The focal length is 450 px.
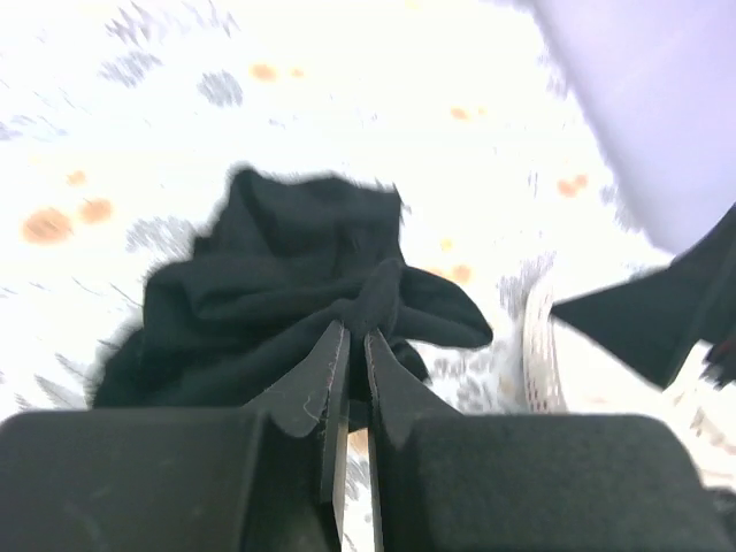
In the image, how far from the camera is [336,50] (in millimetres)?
572

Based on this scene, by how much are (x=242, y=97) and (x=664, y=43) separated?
22.53 inches

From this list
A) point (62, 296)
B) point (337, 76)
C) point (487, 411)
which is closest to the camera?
point (62, 296)

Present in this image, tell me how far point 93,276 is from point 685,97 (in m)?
0.733

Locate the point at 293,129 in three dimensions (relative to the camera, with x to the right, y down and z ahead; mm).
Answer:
(-72, -168, 501)

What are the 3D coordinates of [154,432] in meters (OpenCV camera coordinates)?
(-0.015, 0.011, 0.033)

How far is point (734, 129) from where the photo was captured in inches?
21.79

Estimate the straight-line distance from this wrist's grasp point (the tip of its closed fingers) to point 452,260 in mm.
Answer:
374

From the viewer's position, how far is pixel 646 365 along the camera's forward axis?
24.2 cm

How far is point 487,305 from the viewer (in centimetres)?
49.8

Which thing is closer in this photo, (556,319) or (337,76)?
(556,319)

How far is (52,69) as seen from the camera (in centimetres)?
43.1

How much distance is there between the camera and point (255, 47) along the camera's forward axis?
0.527 meters

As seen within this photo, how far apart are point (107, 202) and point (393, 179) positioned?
295 mm

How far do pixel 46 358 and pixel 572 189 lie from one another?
2.077ft

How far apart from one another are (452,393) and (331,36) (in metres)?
0.465

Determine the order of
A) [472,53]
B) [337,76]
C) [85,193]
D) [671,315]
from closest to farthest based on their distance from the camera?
1. [671,315]
2. [85,193]
3. [337,76]
4. [472,53]

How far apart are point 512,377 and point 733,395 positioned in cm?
22.5

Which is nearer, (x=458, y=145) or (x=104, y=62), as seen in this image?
(x=104, y=62)

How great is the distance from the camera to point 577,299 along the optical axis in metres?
0.273

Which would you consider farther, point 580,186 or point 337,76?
point 580,186

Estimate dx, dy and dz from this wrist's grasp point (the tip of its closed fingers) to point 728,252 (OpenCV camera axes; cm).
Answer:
(17.2, -3.1, 5.7)

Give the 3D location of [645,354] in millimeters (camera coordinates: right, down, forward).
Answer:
(156, 40, 242)

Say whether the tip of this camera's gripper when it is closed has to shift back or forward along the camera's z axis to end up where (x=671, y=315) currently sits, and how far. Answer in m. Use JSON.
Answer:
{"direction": "forward", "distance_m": 0.082}

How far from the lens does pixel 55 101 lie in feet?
1.377

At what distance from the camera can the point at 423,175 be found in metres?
0.539

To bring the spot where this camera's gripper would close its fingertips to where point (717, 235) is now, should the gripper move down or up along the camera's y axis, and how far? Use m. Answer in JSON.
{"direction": "up", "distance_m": 0.039}
